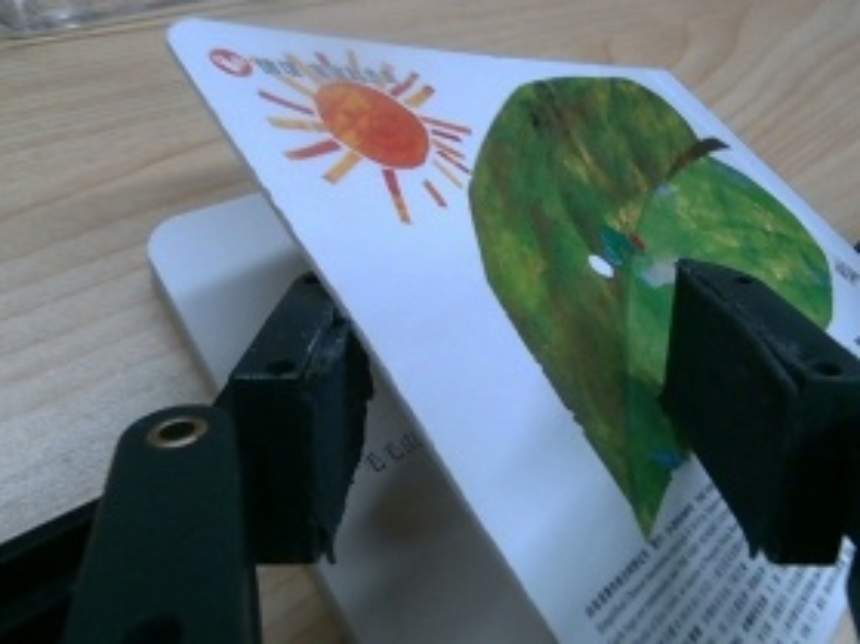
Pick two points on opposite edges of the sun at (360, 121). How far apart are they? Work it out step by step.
Real size ≈ 3.4 cm
Edges: (278, 77), (465, 178)
Size in the image = √((465 − 278)² + (178 − 77)²) = 213 px
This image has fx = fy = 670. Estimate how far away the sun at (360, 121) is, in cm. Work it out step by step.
Depth = focal length × real size ÷ size in the image = 670 × 3.4 ÷ 213 = 10.7 cm
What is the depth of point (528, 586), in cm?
7.2
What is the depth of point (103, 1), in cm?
18.9
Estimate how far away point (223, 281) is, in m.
0.146
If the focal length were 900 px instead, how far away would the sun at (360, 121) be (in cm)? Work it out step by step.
Depth = focal length × real size ÷ size in the image = 900 × 3.4 ÷ 213 = 14.4 cm
